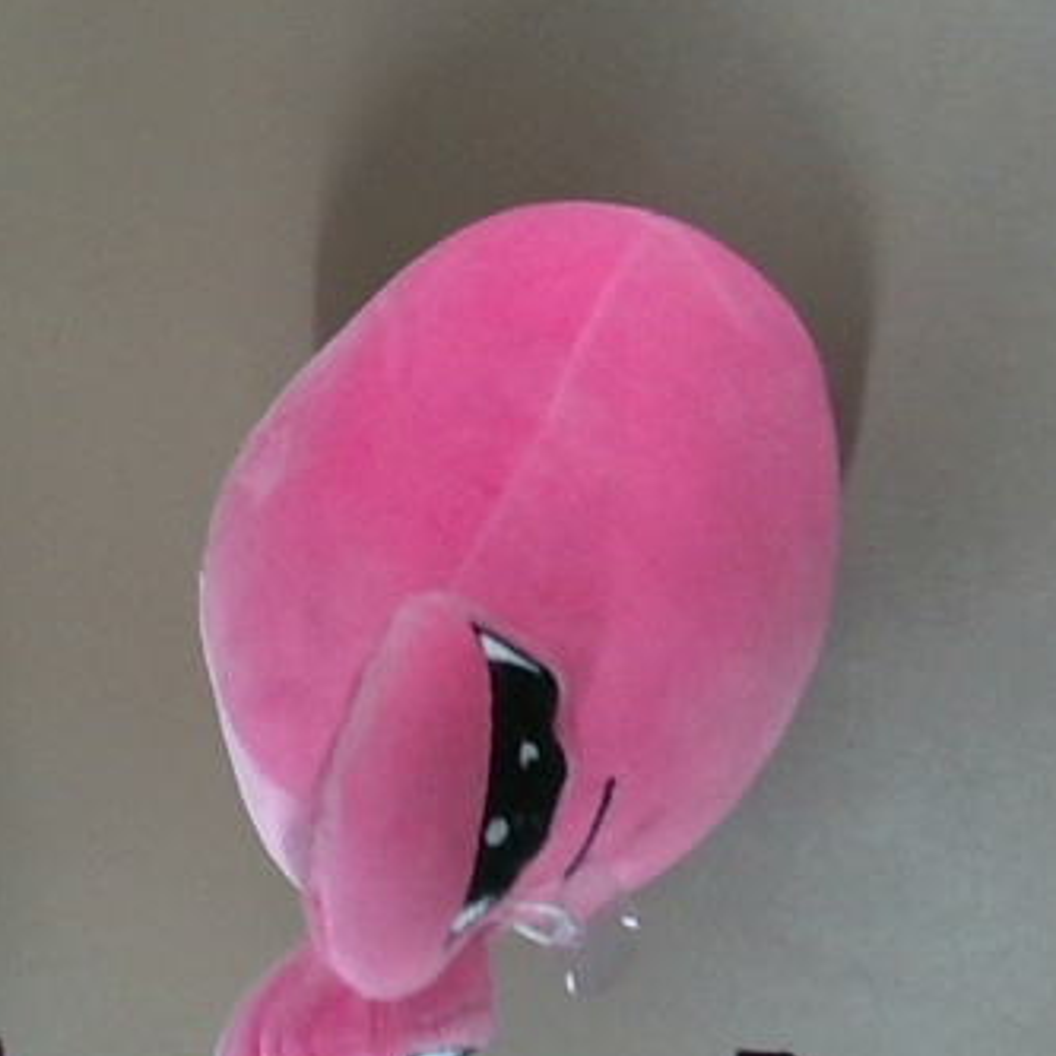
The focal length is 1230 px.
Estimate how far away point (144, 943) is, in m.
0.53
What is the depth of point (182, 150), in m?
0.35
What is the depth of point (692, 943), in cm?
40.4
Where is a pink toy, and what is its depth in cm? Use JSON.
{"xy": [518, 632], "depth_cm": 22.1}
